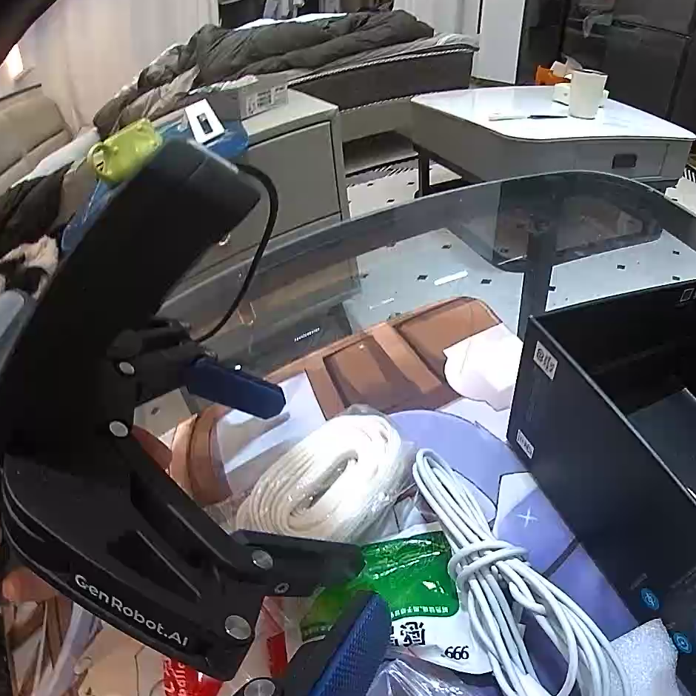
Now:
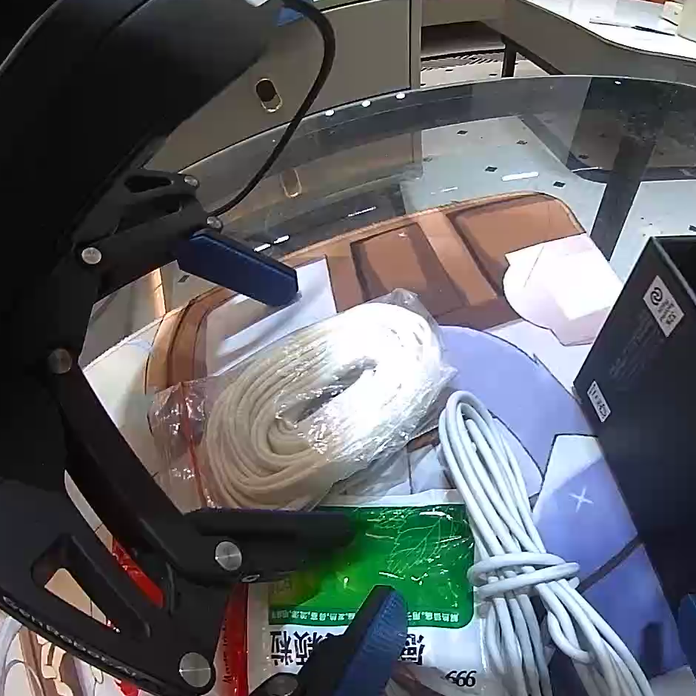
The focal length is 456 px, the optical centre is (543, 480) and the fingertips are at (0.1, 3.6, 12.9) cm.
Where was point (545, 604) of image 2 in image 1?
[506, 577]
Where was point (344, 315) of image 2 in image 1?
[330, 422]
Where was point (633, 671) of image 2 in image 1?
[588, 625]
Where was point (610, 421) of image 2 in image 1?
[536, 457]
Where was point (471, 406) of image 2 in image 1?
[433, 459]
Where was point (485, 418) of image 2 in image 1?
[446, 469]
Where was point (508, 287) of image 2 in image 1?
[448, 375]
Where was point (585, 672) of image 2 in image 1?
[546, 624]
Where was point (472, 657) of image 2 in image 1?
[463, 636]
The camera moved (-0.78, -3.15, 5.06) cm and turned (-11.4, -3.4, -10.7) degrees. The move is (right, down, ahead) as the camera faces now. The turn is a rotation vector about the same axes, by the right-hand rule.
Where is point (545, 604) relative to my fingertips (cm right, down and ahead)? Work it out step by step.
Same point in image 1: (506, 577)
Lens distortion: small
With the camera's turn undone = (506, 577) rotated by (11.4, 3.4, 10.7) degrees = (525, 479)
Parallax in y = 479 − 604 = -125 px
Pixels from centre = 479 − 480 = -1 px
Depth = (focal length × move down − pixels from centre × move ahead) ÷ parallax = (456 × (-3.15) − (-1) × 5.06) ÷ (-125) = (-1436.4 − (-5.06)) ÷ (-125) = -1431.34 ÷ (-125) = 11.5 cm
Right of the camera = (x − centre x) × depth ÷ focal length = (545 − 543) × 11.5 ÷ 456 = 0.1 cm
Down from the camera = (y − centre y) × depth ÷ focal length = (604 − 480) × 11.5 ÷ 456 = 3.1 cm
Offset = (right, down, depth) − fingertips = (0.1, 3.1, 11.5) − (0.1, 3.6, 12.9) = (0.0, -0.5, -1.4) cm
Between the fingers? yes
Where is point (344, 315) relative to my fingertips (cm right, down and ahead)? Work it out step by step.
Same point in image 1: (330, 422)
Lens distortion: too large to triangulate
Estimated depth ≈ 14.9 cm
Right of the camera ≈ -7.4 cm
Down from the camera ≈ -6.1 cm
Offset = (right, down, depth) − fingertips = (-7.4, -6.1, 14.9) − (0.1, 3.6, 12.9) = (-7.5, -9.7, 2.0) cm
Between the fingers? no
